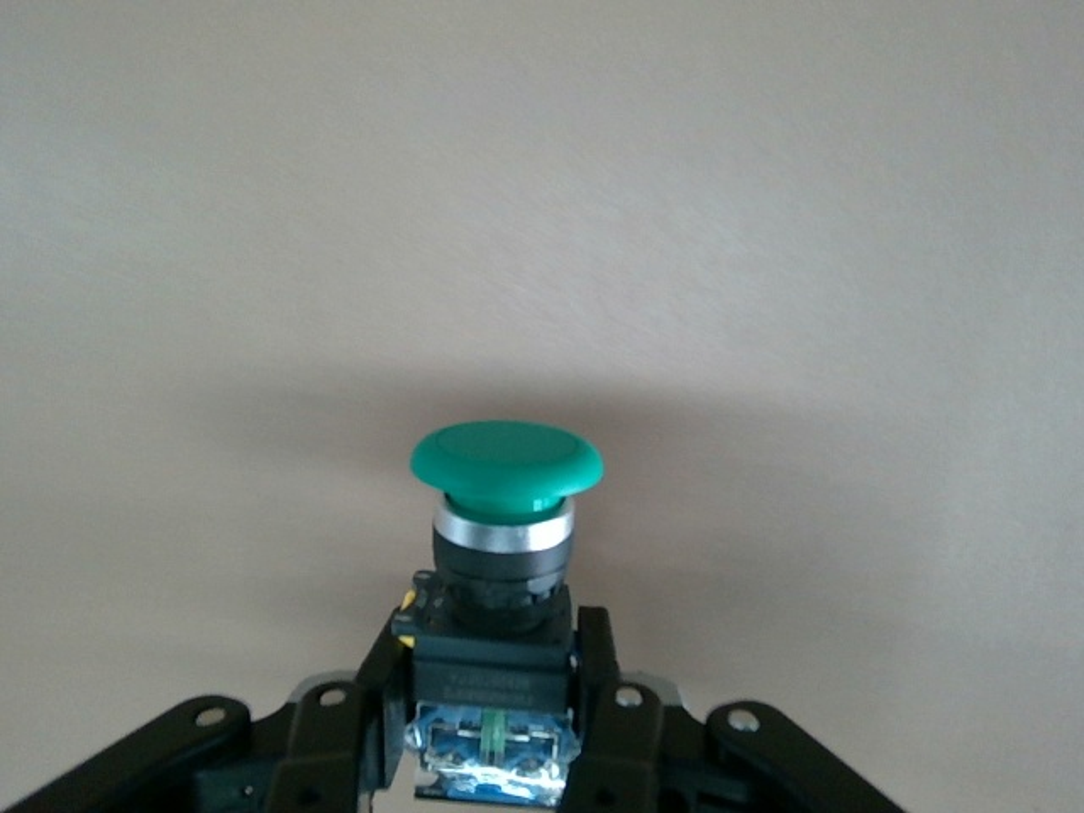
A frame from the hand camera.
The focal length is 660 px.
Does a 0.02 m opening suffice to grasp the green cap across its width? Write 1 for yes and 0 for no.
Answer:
0
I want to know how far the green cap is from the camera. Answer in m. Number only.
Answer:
0.128
